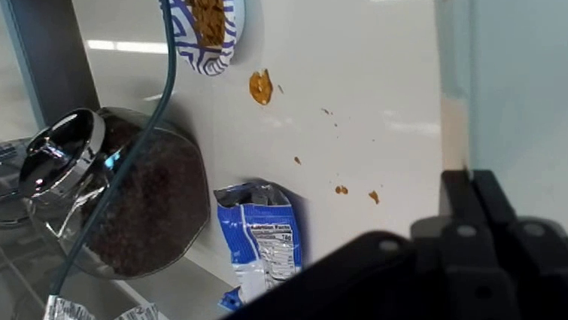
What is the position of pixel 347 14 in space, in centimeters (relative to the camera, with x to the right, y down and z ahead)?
(5.3, -12.1, 45.7)

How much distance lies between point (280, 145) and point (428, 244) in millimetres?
478

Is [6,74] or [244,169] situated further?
[6,74]

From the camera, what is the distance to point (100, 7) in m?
0.915

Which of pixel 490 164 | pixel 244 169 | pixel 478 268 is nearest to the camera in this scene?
pixel 478 268

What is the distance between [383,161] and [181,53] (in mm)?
287

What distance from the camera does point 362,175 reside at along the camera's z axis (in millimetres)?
505

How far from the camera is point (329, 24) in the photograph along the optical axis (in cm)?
47.8

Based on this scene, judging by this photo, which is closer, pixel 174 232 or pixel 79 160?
pixel 79 160

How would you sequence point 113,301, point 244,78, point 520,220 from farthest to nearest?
point 113,301, point 244,78, point 520,220

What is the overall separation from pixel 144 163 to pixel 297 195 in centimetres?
23.2

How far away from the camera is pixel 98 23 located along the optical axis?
946mm

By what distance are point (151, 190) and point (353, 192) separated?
340 mm

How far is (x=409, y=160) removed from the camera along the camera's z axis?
1.474ft

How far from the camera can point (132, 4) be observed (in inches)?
31.92

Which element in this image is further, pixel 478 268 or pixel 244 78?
pixel 244 78

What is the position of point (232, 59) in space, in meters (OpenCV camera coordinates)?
(-0.056, -0.113, 0.630)

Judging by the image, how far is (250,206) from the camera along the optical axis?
0.608 metres

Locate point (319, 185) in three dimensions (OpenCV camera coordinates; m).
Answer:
(0.037, 0.026, 0.567)

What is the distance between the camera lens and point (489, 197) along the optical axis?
140mm

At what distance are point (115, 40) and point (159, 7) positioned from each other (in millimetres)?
192

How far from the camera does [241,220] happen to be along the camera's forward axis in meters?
0.618

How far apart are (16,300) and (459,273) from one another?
1010 mm
